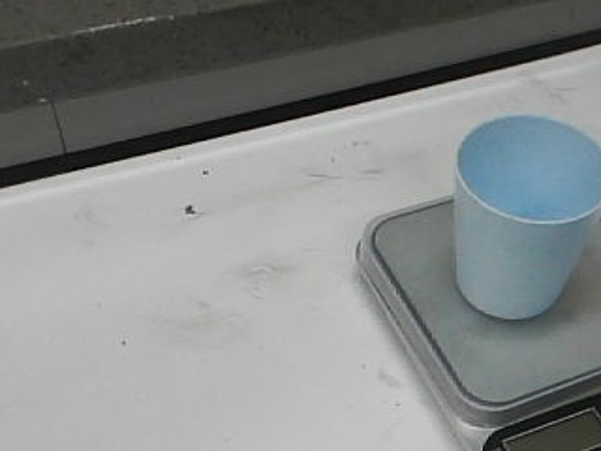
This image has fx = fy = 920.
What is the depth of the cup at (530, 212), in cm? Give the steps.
Actual size: about 10.0 cm
Endpoints: (522, 318), (538, 117)
Apparent size = sqrt((538 - 522)^2 + (318 - 117)^2) = 202 px
Distance from the camera = focal length * actual size / apparent size = 920 * 10.0 / 202 = 45.5 cm
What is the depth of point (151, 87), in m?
0.57
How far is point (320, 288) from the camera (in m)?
0.54
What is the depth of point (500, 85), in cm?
67.7
